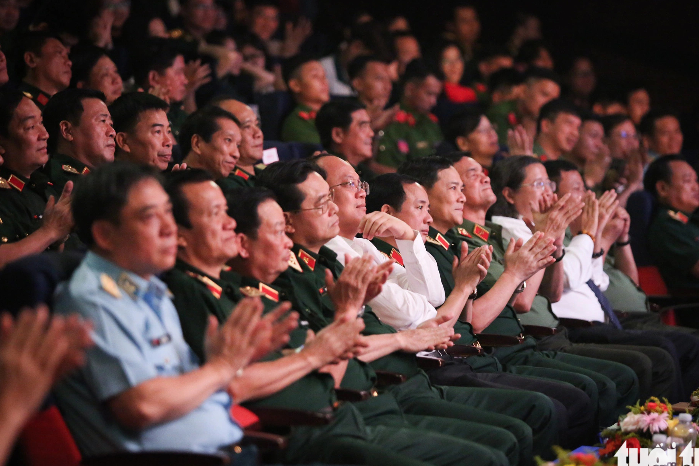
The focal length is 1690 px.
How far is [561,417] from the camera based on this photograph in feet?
21.6

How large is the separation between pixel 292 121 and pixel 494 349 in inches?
152

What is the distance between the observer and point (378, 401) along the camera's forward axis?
5681mm

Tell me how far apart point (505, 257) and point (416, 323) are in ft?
2.71

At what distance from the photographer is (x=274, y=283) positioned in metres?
5.67

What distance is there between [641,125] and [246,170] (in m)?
5.98

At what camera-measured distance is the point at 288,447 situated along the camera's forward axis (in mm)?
5027

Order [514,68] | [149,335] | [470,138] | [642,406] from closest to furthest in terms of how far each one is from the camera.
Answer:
[149,335] → [642,406] → [470,138] → [514,68]

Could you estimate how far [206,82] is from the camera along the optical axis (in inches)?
454

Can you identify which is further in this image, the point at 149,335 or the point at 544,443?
the point at 544,443

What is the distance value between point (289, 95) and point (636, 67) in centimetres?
628

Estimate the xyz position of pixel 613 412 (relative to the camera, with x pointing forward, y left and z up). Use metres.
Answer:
(7.38, -1.16, -0.79)

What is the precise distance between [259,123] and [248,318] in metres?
5.72

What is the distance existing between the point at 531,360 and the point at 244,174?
6.25 feet

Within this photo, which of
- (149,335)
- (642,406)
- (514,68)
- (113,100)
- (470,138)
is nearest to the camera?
(149,335)

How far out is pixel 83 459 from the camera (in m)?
3.80

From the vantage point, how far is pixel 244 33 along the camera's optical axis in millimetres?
14427

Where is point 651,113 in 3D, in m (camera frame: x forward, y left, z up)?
(13.98, -2.51, 0.99)

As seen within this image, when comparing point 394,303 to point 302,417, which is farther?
point 394,303

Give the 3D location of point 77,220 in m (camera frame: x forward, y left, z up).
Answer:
(4.19, 0.68, 0.03)

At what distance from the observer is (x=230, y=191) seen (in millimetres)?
5504

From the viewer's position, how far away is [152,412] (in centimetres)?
381
